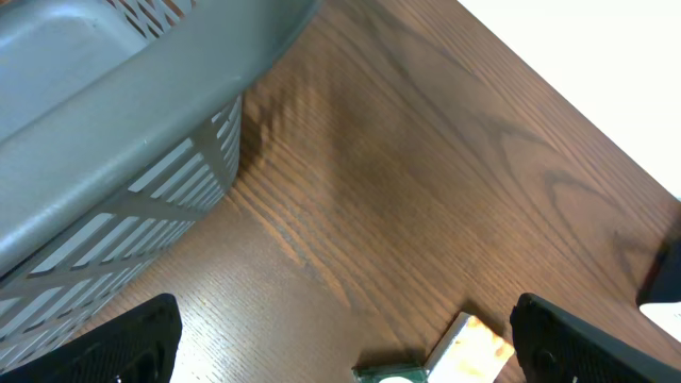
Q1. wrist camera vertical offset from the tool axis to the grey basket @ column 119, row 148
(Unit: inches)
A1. up 1.9

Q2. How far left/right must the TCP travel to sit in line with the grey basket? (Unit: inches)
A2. left 1.9

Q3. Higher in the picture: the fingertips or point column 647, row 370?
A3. the fingertips

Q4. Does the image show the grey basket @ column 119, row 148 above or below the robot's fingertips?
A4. above

